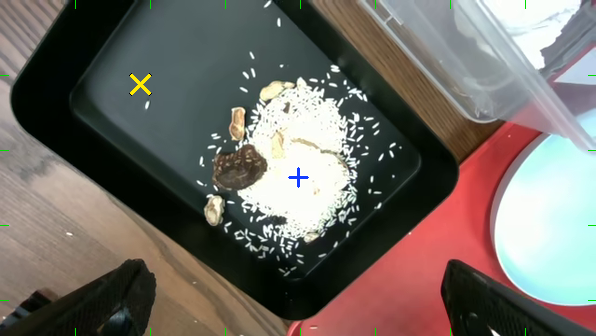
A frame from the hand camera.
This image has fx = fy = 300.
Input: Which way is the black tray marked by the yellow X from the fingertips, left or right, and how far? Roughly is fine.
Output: left 12 cm
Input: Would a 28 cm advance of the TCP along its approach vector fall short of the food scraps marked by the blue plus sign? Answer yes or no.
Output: no
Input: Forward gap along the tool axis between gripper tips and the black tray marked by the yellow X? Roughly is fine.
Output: 16 cm
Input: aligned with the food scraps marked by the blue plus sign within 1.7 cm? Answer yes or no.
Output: no
